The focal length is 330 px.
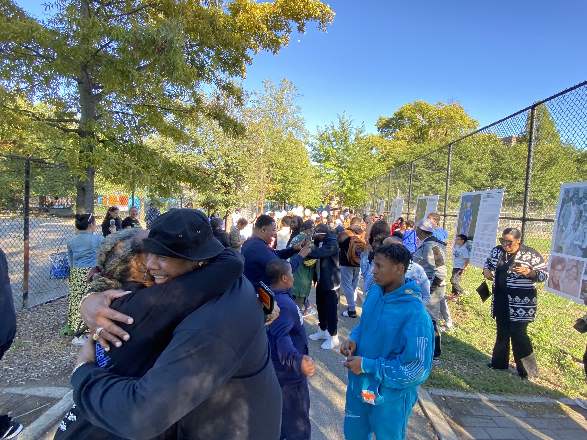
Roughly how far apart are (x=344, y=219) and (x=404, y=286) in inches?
541

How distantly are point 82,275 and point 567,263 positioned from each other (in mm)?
6190

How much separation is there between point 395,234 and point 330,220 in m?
7.42

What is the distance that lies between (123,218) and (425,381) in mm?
10310

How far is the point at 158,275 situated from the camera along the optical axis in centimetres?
135

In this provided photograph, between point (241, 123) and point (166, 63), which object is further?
point (241, 123)

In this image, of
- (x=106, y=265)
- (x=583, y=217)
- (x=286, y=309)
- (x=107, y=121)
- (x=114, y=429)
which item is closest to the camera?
(x=114, y=429)

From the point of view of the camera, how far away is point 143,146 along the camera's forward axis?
477 cm

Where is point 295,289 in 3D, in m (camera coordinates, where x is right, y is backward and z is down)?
(0.03, -5.24, 1.09)

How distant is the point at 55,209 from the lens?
793cm

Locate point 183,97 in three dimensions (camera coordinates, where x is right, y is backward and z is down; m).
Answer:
(-1.71, -5.18, -1.91)

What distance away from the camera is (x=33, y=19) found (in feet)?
12.3

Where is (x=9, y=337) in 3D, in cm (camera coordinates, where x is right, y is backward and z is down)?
(-222, -262, 92)

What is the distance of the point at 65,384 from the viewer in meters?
3.70

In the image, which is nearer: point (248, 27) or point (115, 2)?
point (115, 2)

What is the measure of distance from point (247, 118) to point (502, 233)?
1548cm

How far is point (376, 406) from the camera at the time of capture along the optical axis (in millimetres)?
2198

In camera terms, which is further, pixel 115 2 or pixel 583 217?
pixel 115 2

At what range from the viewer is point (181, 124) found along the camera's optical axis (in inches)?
218

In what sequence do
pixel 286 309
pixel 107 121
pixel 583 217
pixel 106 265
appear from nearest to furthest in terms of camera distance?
1. pixel 106 265
2. pixel 286 309
3. pixel 583 217
4. pixel 107 121

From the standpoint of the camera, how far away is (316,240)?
18.7 feet

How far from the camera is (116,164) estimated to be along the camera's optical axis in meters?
4.20

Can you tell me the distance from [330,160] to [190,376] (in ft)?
65.9
